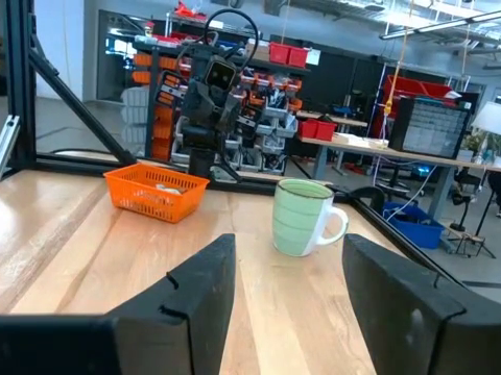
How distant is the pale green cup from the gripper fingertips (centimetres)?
Roughly 37.5 centimeters
